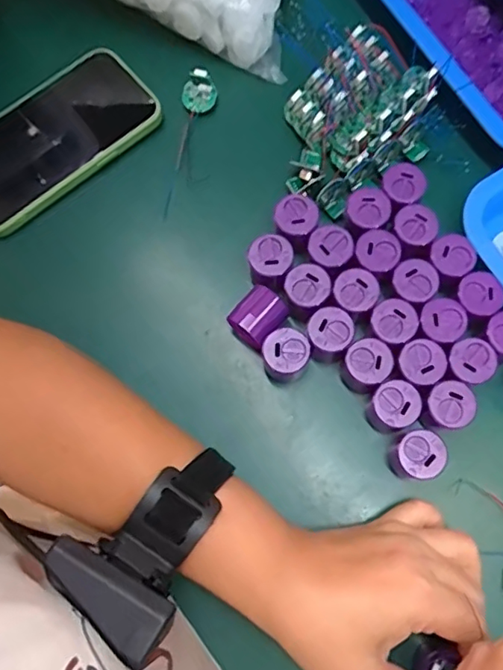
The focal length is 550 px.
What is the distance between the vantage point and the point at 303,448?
13.52 inches

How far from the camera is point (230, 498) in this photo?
284mm

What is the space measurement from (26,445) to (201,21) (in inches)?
12.20

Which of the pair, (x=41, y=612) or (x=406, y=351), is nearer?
(x=41, y=612)

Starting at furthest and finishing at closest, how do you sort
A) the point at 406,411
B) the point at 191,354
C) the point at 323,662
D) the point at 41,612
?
the point at 191,354 → the point at 406,411 → the point at 323,662 → the point at 41,612

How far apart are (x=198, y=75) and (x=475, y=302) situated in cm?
25.0

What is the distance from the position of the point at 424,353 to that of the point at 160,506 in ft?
0.571

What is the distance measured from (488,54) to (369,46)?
0.305 feet

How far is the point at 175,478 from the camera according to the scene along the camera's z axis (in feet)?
0.906

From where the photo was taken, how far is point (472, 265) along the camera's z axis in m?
0.335

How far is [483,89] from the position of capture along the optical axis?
396 millimetres

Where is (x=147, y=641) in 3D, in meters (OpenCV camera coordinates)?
(-0.048, 0.145, 0.257)

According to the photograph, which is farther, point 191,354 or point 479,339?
point 191,354

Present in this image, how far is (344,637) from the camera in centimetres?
25.8

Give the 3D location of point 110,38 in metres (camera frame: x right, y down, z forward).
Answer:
(-0.102, -0.217, 0.418)

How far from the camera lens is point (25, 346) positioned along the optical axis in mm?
291

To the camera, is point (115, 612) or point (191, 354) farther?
point (191, 354)

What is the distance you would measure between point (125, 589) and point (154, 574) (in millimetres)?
16

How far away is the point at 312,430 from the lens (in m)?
0.348

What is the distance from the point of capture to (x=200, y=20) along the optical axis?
1.299ft

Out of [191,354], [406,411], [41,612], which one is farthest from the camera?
[191,354]

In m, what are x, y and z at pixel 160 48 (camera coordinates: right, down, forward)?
(-0.065, -0.208, 0.411)

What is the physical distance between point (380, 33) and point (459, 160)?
0.352 ft
